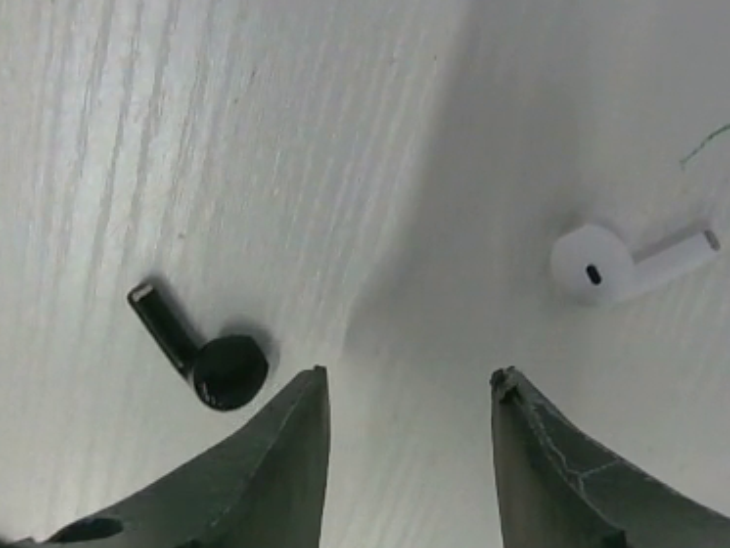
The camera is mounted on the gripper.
Operator: In the picture, would the black earbud at pixel (202, 351) be moved right or left to get to the white earbud at pixel (629, 259)?
Robot: Right
Operator: Is the white earbud at pixel (629, 259) located up or down from the black earbud at pixel (202, 351), as seen in the picture?
Robot: Up
